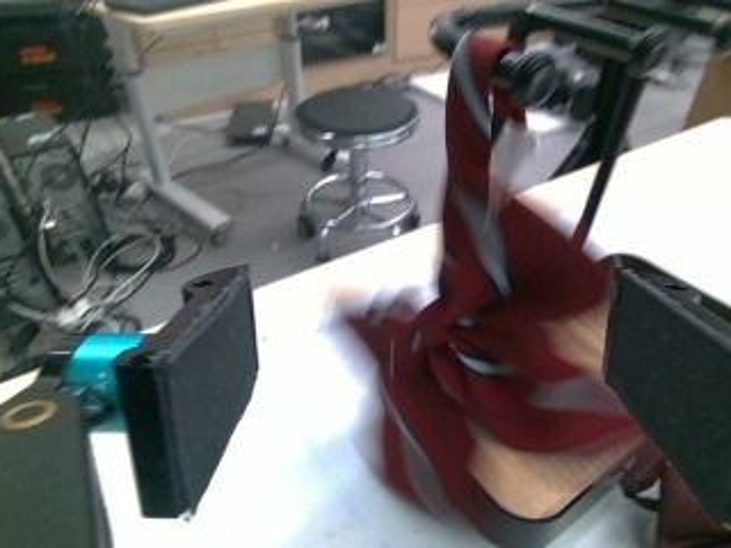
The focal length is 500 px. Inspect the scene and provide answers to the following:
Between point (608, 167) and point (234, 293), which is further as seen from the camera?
point (608, 167)

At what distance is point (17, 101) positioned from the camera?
214.7 cm

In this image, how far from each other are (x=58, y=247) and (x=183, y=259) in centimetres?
31.8

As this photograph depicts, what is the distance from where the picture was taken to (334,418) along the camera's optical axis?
262 millimetres

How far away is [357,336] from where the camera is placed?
305mm

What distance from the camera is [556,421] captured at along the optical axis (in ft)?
0.77

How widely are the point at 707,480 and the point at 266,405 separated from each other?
228 mm

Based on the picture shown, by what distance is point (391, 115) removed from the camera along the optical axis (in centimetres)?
121.8

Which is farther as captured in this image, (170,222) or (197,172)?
(197,172)

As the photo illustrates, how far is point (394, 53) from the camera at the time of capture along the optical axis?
8.886 ft

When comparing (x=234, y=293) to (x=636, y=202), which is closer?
(x=234, y=293)

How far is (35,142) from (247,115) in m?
1.08

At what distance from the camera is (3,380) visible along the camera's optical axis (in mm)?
1094

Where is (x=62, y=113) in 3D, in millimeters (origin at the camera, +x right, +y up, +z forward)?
(-1350, 720, 2244)

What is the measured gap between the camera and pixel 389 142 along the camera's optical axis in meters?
1.18

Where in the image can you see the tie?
(492,343)

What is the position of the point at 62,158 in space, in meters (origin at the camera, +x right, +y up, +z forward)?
(-0.785, 0.300, 1.307)

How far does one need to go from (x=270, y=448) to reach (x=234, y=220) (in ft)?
4.40
